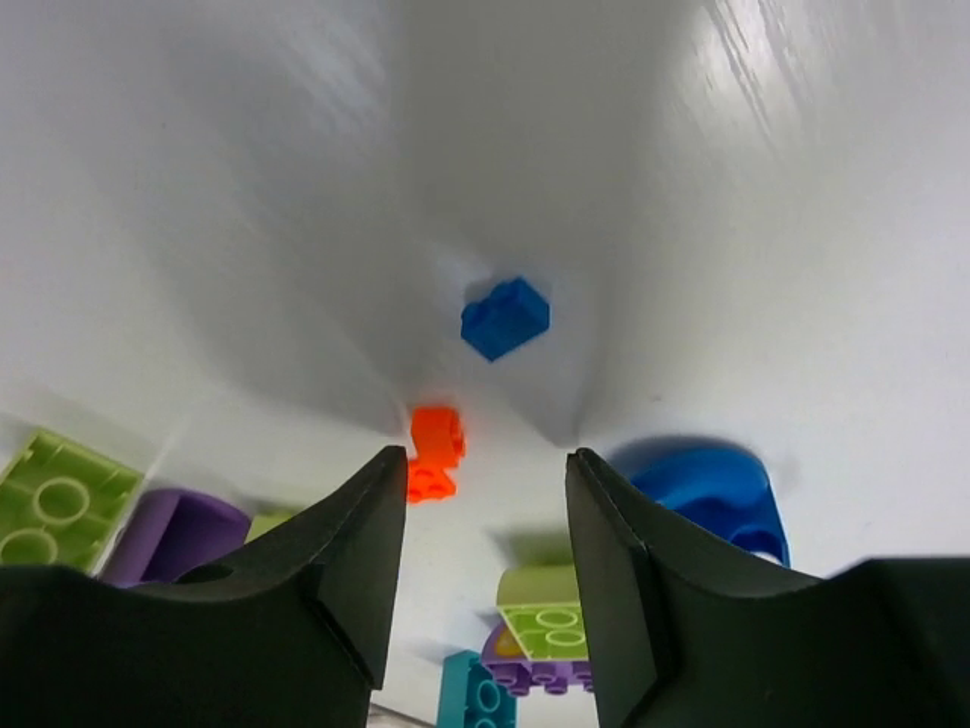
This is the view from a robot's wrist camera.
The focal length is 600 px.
Direction check: does moving the tiny blue lego at pixel [510, 317] to the larger lime green block at pixel [65, 493] mean going left or right in the image?
Answer:
left
Say whether the larger lime green block at pixel [65, 493] appears up or down from the tiny blue lego at pixel [510, 317] in the image.
Answer:
down
